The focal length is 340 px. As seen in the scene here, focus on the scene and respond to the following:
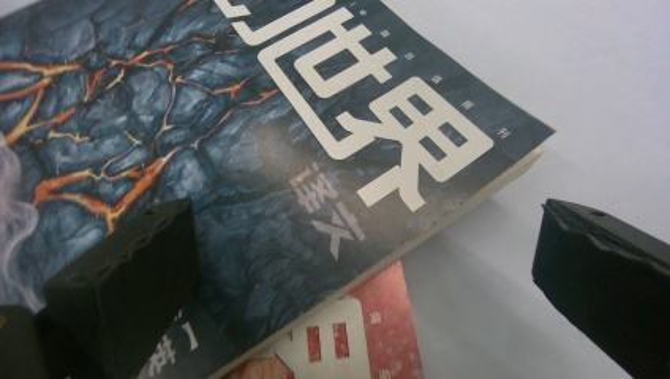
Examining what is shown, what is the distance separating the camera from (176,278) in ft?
0.24

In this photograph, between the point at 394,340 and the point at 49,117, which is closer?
the point at 394,340

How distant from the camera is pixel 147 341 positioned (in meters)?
0.06

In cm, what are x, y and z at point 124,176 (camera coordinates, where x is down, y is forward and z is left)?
(-0.4, 11.2, 6.9)

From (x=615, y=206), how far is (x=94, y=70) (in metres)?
0.20

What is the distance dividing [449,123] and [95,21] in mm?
153

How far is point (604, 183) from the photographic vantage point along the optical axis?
12.8 centimetres

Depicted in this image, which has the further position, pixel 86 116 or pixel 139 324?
pixel 86 116

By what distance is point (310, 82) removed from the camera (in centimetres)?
12.0

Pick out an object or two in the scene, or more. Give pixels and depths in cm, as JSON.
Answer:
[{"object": "cover", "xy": [239, 142], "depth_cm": 11.3}, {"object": "red magazine", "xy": [348, 338], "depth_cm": 9.3}]

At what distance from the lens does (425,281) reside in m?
0.12

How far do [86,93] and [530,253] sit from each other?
0.17 metres

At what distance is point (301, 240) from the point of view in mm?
97

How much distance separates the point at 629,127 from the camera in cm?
13.7

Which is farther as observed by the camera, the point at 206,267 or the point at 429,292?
the point at 429,292

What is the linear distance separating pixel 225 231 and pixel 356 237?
3.8 centimetres

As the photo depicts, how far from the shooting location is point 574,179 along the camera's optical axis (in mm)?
130

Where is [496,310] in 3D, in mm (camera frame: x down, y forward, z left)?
(41, 114, -54)
